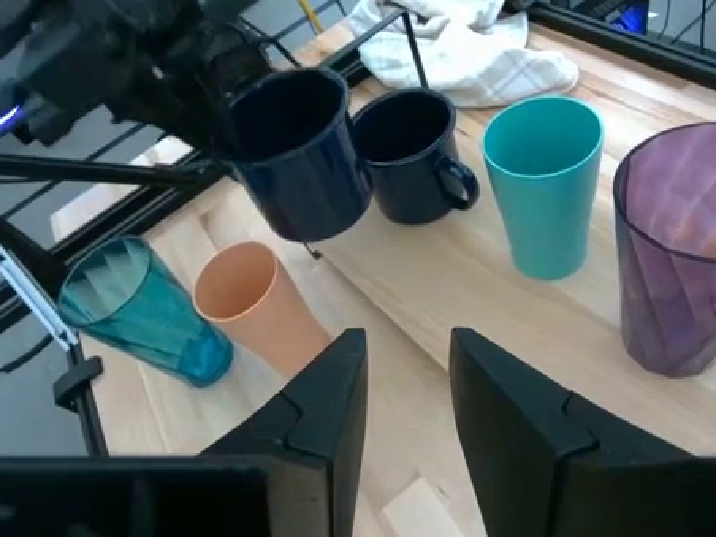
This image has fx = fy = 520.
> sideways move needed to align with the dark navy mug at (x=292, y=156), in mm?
left by 58 millimetres
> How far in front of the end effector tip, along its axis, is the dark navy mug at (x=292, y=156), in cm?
approx. 23.0 centimetres
